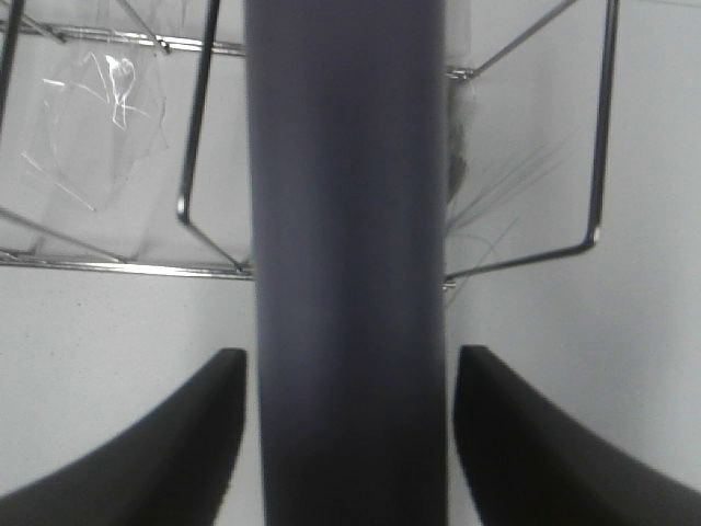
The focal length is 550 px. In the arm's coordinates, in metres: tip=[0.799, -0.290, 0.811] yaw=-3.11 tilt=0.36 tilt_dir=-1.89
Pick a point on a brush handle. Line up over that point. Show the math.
Brush handle: at (345, 275)
Going straight down, the gripper lands at: (351, 386)
Gap right in the image: about -0.004 m
Gap up in the image: about 0.026 m
Image right, in the arm's axes = (cos(yaw), sin(yaw)) = (cos(-3.11), sin(-3.11)) = (-1.000, -0.032)
Image up, in the arm's axes = (-sin(yaw), cos(yaw)) = (0.032, -1.000)
Move = gap right * image right + gap up * image up = -0.004 * (-1.000, -0.032) + 0.026 * (0.032, -1.000) = (0.005, -0.026) m
Target = tip + move = (0.799, -0.290) + (0.005, -0.026) = (0.804, -0.316) m
Length of the move = sqrt(0.005^2 + (-0.026)^2) = 0.026 m
Lined up already (within 0.02 m)? 0.026 >= 0.02, so no
